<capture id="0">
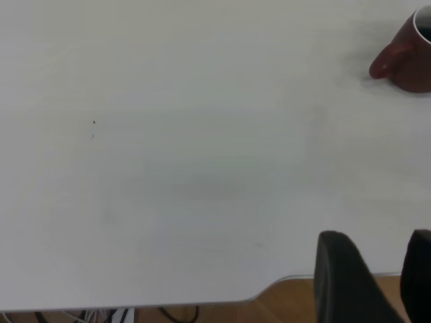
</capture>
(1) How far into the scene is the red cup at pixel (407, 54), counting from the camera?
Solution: ~0.525 metres
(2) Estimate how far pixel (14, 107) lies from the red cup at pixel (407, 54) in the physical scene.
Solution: ~0.517 metres
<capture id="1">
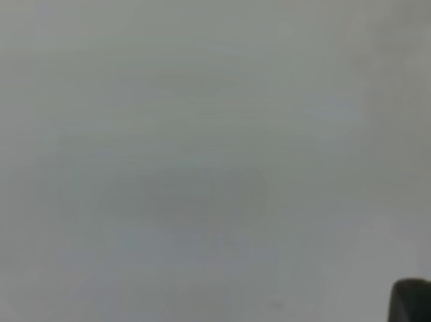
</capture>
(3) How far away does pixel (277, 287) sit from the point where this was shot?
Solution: ~0.489 metres
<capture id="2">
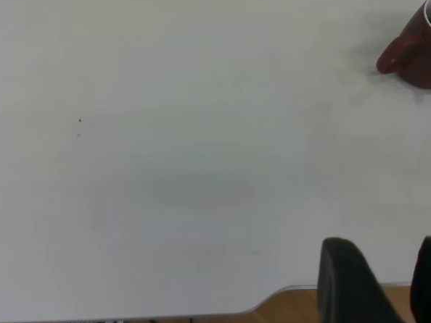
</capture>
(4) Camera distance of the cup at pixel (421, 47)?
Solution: ~0.523 metres
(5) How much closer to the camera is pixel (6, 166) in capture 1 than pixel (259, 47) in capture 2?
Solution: 0.087 metres
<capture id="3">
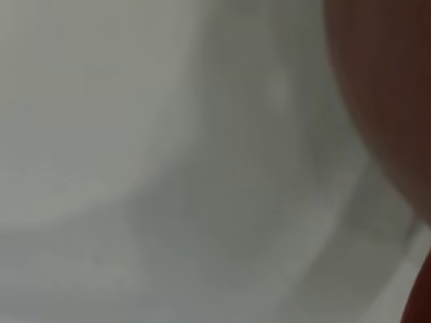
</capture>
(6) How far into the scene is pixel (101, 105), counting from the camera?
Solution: ~0.192 metres
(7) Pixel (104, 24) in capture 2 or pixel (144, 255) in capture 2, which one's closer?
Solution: pixel (144, 255) in capture 2
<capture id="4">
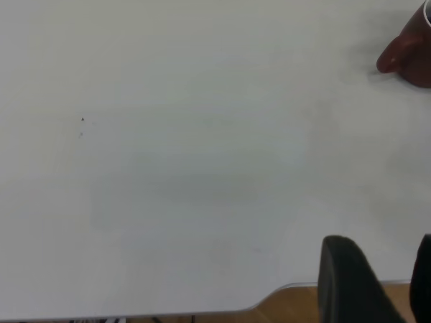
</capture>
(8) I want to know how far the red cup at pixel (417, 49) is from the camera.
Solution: ~0.528 metres
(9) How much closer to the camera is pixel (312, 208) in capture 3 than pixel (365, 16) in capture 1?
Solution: 0.380 metres
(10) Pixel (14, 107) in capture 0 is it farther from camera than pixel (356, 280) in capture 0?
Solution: yes
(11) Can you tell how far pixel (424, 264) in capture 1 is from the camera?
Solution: ~0.498 metres
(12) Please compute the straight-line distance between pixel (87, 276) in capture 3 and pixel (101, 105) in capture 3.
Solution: ~0.042 metres
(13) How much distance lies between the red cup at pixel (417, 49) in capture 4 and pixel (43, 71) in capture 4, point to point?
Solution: ~0.469 metres
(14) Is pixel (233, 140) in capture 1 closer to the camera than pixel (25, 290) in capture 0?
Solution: no
